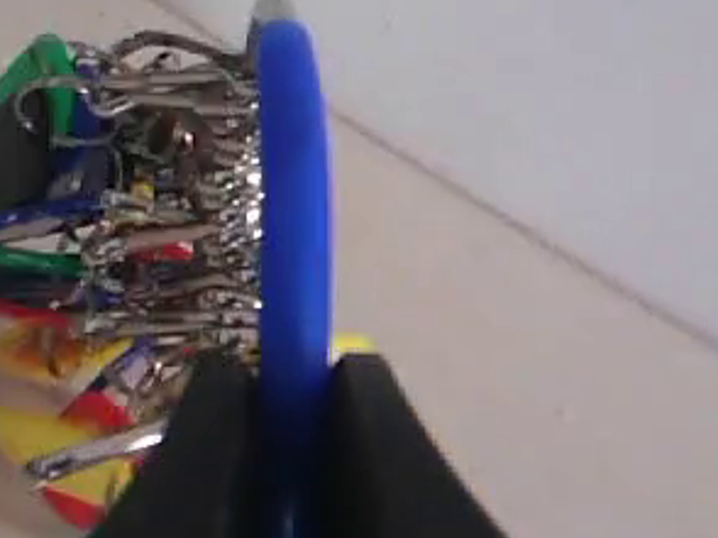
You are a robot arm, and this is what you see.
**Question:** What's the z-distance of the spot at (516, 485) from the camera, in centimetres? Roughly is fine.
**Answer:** 33 centimetres

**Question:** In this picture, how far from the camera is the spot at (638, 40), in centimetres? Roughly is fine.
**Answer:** 30 centimetres

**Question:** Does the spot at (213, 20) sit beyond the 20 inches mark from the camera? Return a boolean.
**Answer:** false

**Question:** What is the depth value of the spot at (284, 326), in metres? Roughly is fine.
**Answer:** 0.11 metres

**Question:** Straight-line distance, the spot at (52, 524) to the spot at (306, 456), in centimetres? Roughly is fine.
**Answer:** 19 centimetres

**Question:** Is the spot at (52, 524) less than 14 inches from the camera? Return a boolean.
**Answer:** true

